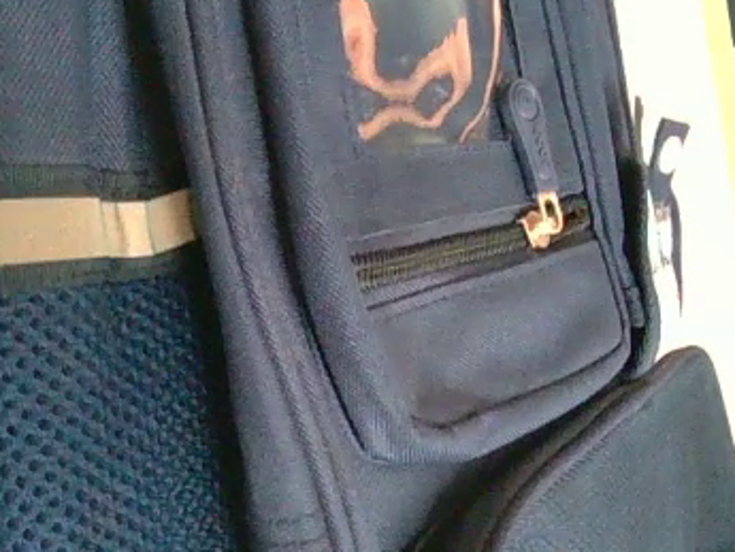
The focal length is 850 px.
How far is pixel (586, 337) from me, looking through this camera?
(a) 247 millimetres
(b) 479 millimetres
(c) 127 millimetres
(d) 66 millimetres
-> (a) 247 millimetres
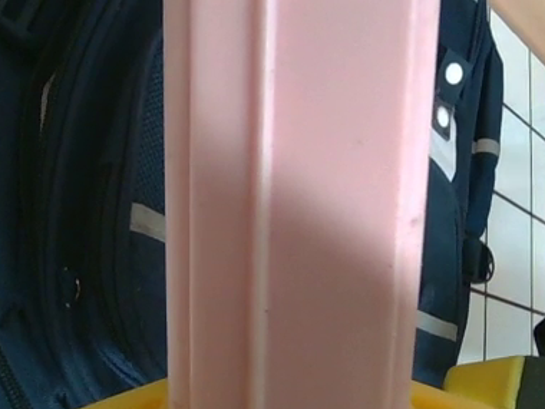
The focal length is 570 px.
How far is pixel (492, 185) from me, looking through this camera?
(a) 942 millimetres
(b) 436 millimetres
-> (b) 436 millimetres
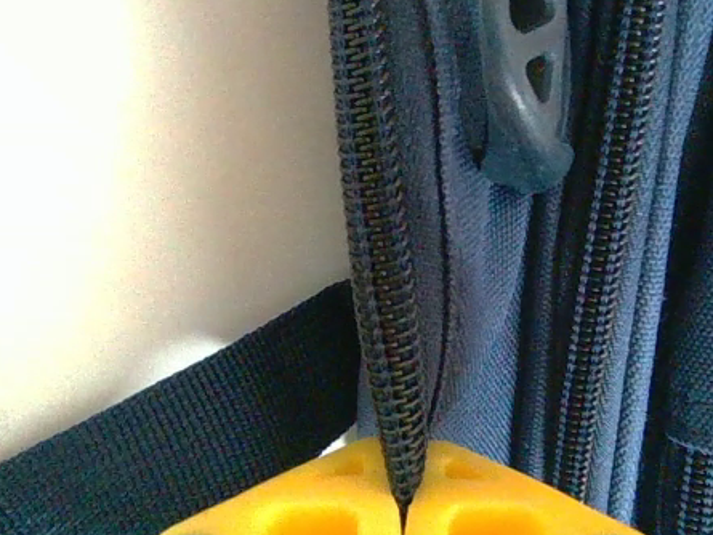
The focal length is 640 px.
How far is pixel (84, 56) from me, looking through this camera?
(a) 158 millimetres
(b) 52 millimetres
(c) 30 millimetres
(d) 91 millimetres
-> (d) 91 millimetres
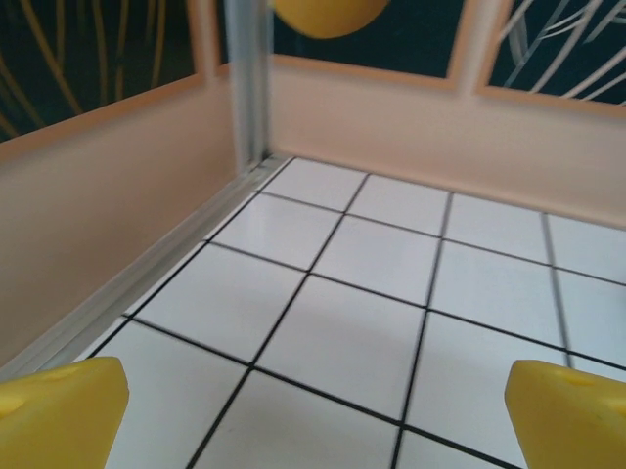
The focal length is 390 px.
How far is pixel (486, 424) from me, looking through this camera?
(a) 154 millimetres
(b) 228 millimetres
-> (b) 228 millimetres
